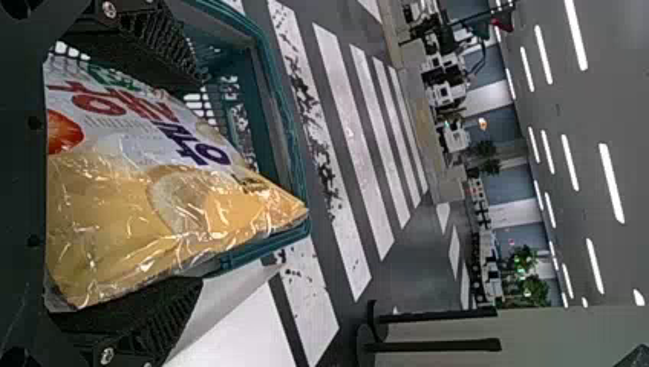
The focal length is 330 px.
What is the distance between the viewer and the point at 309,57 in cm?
269.9

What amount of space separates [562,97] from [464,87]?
9.228 feet

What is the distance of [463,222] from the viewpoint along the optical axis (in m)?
9.637

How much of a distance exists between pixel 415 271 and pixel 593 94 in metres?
3.820

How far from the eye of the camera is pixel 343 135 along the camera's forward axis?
9.733 feet

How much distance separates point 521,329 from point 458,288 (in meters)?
4.549

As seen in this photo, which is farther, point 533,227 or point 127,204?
point 533,227

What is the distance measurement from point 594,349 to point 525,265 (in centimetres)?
831.9

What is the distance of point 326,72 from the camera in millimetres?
2943

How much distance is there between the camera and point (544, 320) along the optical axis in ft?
7.689

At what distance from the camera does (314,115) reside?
8.283ft

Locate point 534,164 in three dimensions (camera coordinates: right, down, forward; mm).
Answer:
(7260, -610, 11383)

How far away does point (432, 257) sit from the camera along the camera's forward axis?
5.031 metres

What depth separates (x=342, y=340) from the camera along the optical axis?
2124 mm

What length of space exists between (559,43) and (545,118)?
113.97 inches

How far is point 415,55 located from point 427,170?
2.138 meters

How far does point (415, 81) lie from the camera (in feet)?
23.299

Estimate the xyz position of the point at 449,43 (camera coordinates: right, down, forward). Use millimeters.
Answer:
(3354, -3738, 8893)

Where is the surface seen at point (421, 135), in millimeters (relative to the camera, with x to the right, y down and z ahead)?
(1918, -925, 6565)

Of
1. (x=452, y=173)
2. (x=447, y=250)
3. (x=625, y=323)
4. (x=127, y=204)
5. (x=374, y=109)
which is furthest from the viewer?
(x=452, y=173)

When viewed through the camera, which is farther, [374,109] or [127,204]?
[374,109]

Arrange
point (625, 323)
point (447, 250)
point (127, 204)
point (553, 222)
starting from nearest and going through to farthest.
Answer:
point (127, 204), point (625, 323), point (447, 250), point (553, 222)

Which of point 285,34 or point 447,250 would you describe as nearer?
point 285,34
